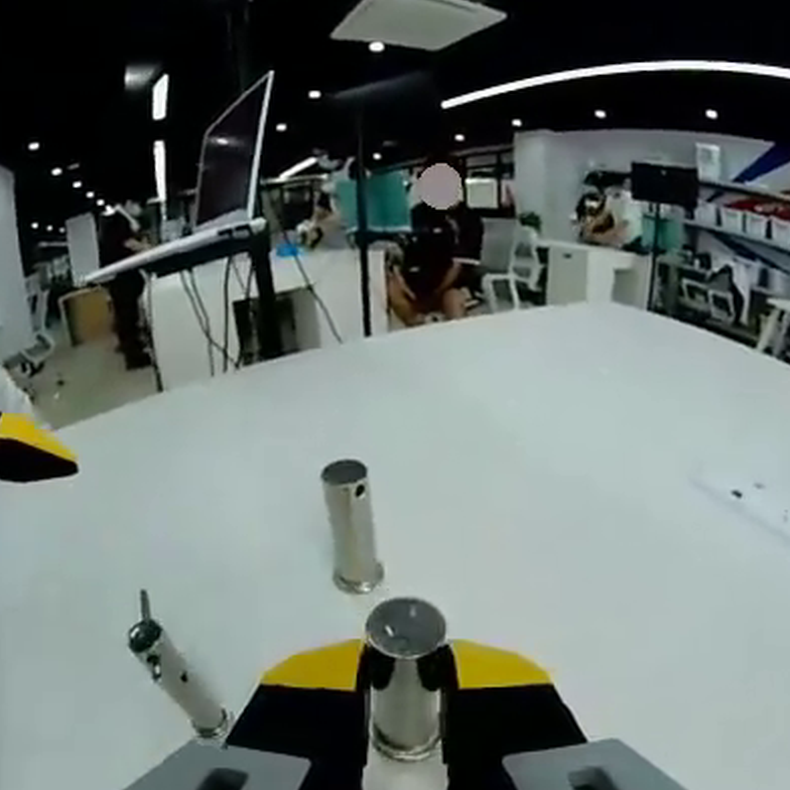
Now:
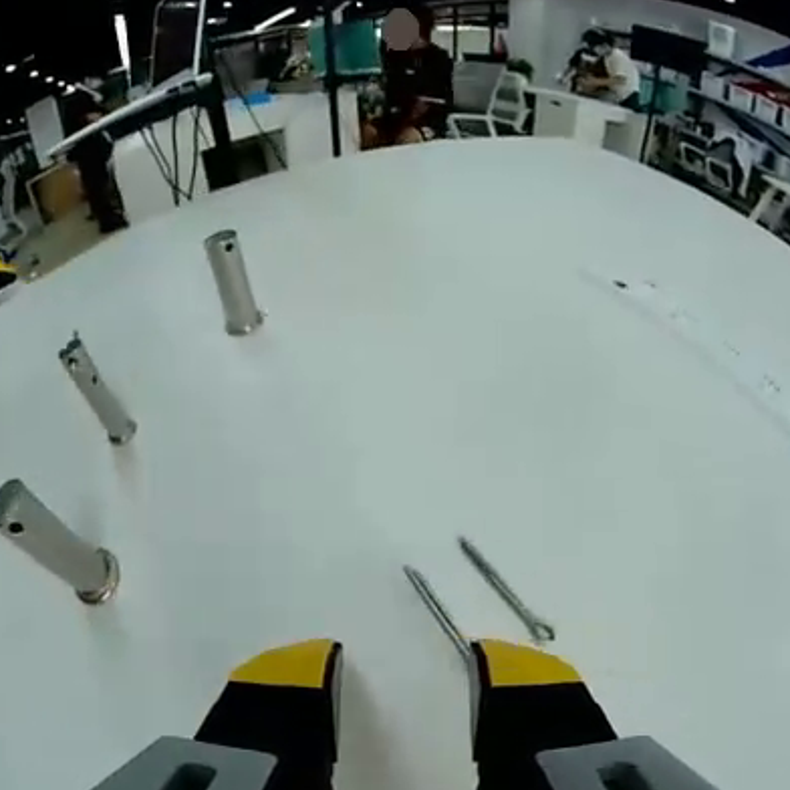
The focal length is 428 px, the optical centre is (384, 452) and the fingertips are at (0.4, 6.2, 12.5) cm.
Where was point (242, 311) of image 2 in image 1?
[360, 563]
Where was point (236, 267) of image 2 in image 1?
[363, 513]
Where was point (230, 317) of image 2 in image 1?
[340, 564]
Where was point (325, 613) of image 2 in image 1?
out of view
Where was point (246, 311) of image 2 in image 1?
[365, 563]
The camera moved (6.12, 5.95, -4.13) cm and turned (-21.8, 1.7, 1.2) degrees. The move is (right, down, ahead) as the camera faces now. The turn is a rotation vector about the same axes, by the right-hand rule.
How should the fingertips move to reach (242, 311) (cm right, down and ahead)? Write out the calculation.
In image 1: (360, 563)
Lens distortion: too large to triangulate
Depth by eye ≈ 23.7 cm
Right of the camera ≈ -8.5 cm
Down from the camera ≈ -8.5 cm
Offset = (right, down, depth) - fingertips = (-8.5, -8.5, 23.7) - (0.4, 6.2, 12.5) = (-8.9, -14.7, 11.2) cm
Would closing now pinch that exact spot? no
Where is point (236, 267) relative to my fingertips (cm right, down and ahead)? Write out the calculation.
In image 1: (363, 513)
Lens distortion: too large to triangulate
Depth by eye ≈ 21.4 cm
Right of the camera ≈ -8.3 cm
Down from the camera ≈ -10.5 cm
Offset = (right, down, depth) - fingertips = (-8.3, -10.5, 21.4) - (0.4, 6.2, 12.5) = (-8.7, -16.7, 8.9) cm
Would closing now pinch that exact spot? no
